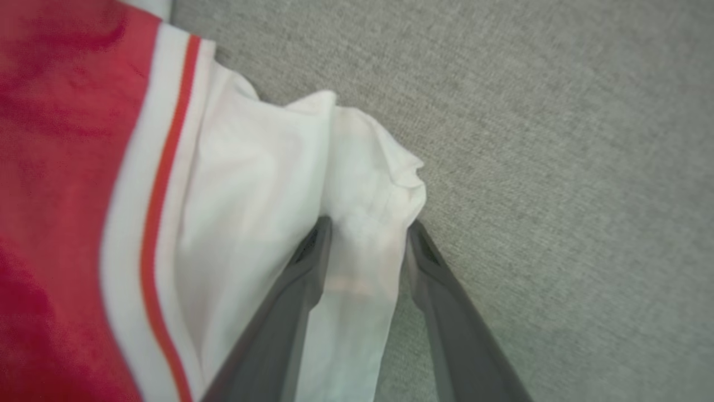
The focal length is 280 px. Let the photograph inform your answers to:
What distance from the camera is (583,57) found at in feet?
0.290

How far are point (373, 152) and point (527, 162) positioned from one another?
0.052 meters

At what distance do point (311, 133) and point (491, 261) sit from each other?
7.6 centimetres

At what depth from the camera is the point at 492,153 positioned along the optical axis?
0.092m

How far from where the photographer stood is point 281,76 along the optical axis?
90 mm

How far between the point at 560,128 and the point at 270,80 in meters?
0.098

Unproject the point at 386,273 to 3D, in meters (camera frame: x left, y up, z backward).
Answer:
(-0.011, -0.026, -0.098)

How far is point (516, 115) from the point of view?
0.297 feet

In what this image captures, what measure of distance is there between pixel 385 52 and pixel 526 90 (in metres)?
0.048

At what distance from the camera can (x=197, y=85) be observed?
0.090m

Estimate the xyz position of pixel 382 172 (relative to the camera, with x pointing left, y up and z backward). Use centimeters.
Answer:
(-0.9, 0.9, -9.4)

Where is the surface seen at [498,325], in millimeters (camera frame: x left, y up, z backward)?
(-53, -46, -100)

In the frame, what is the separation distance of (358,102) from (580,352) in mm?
125

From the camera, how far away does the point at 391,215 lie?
96mm

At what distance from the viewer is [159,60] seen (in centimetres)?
8.8

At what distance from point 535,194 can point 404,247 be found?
48 millimetres

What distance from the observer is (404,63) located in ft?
0.293

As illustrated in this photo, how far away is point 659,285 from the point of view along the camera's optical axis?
0.097 meters
